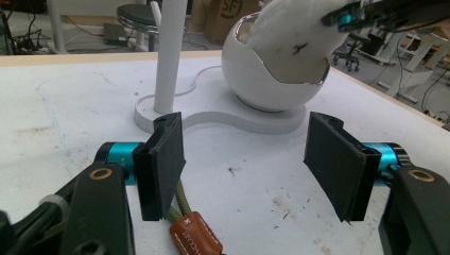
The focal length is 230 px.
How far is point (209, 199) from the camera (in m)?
0.192
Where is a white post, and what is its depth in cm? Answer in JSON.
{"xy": [169, 50], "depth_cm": 21.3}
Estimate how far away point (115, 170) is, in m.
0.072
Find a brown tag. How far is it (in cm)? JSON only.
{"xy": [195, 240], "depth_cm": 14.9}
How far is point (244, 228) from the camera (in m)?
0.179
